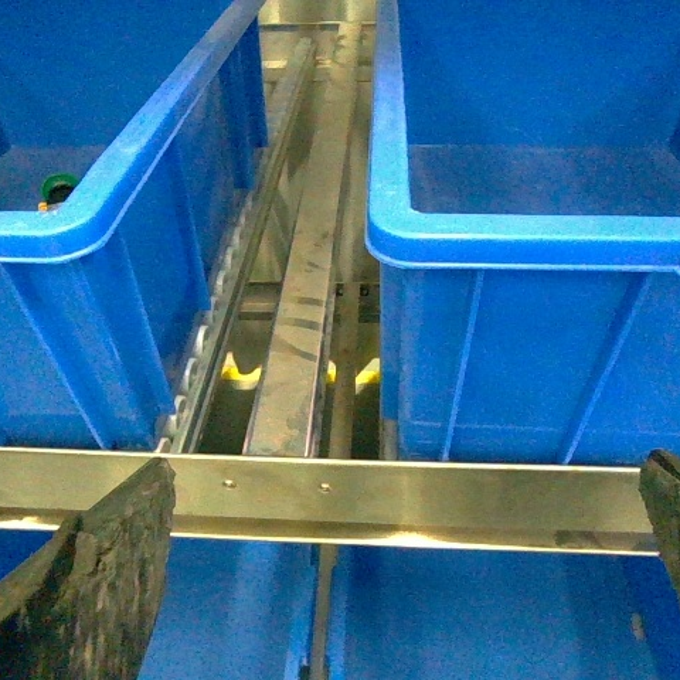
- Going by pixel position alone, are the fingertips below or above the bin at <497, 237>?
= below
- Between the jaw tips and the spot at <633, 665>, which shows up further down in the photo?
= the spot at <633, 665>
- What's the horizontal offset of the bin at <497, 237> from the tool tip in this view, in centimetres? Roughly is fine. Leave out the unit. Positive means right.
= 5
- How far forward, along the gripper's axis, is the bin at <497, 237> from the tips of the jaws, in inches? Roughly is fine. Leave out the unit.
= 5
